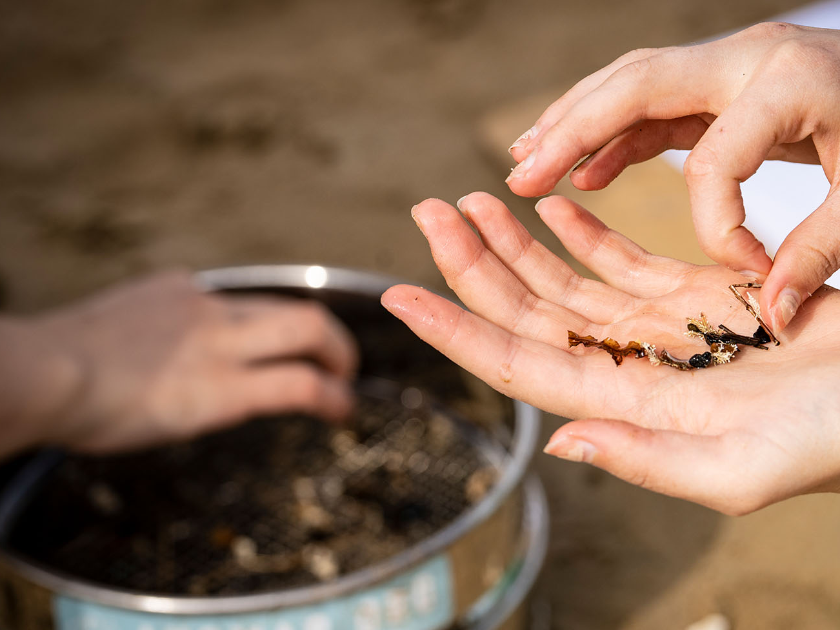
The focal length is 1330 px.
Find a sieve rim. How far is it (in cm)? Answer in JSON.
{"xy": [304, 592], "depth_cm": 42.9}
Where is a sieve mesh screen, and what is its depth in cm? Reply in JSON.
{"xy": [259, 501], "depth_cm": 53.8}
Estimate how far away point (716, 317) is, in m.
0.395
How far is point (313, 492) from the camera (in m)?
0.542
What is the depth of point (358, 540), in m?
0.519
